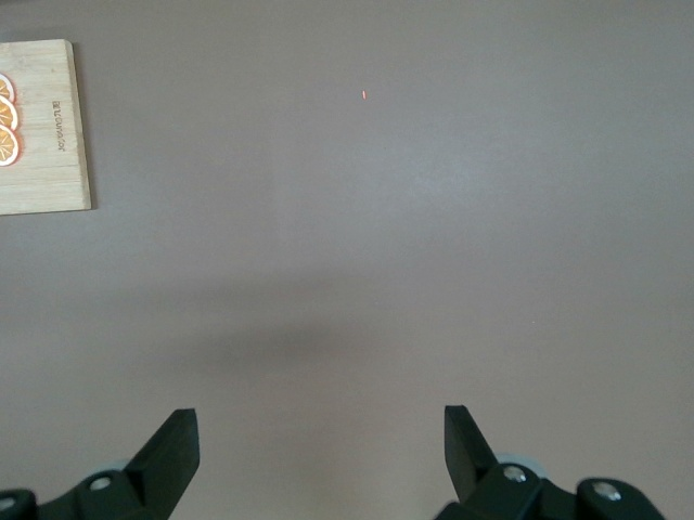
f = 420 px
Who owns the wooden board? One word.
Unknown

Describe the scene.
A mostly empty, smooth grey surface is seen from a camera mounted by a gripper, whose two black fingers show at the bottom edge. A pale wooden board printed with citrus slices is partly in view at the upper left. A tiny orange speck lies near the top of the surface.

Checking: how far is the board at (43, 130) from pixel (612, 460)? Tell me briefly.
Just about 99.0cm.

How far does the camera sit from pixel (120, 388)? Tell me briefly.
Roughly 66.4cm from the viewpoint.

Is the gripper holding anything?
No, there is nothing between its fingers.

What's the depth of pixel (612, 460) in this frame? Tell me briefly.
Roughly 64.8cm from the viewpoint.

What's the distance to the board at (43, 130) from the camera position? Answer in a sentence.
It's roughly 60.2cm from the lens.

